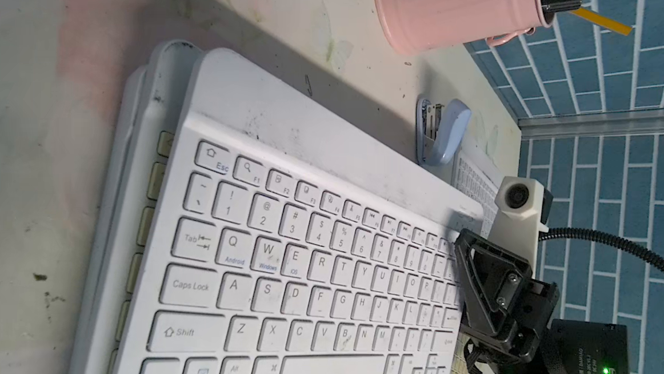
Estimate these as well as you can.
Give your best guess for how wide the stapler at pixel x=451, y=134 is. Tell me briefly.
Somewhere near 0.045 m.

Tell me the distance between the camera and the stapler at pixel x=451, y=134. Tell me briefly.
Its depth is about 0.350 m.

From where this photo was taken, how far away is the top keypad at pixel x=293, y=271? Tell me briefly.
Estimated at 0.184 m.

